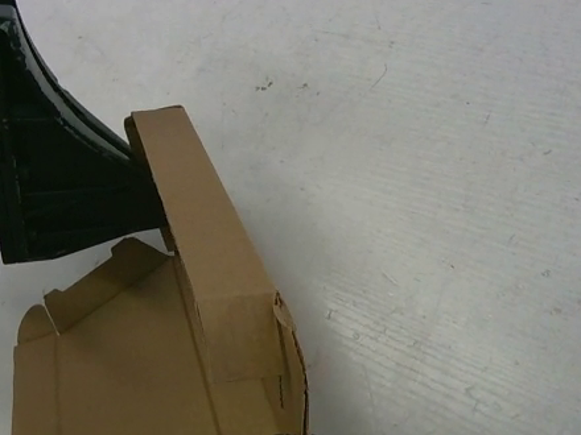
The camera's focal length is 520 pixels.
Relative to the camera, the long side wall located at (201,269) sits at a depth of 15.4 centimeters.
Looking at the spot at (163,120) and the spot at (355,38), what sits nearer the lens is the spot at (163,120).
In camera coordinates, the spot at (518,52) has a depth of 28.2 centimeters.
The spot at (227,98) and the long side wall located at (201,269) sit about 20.0 centimeters from each other.
The spot at (163,120) and the spot at (461,240) are 14.7 centimeters apart.
The camera depth at the spot at (227,98) is 33.3 centimeters.
The estimated depth of the spot at (461,240) from the camera is 24.3 centimeters.
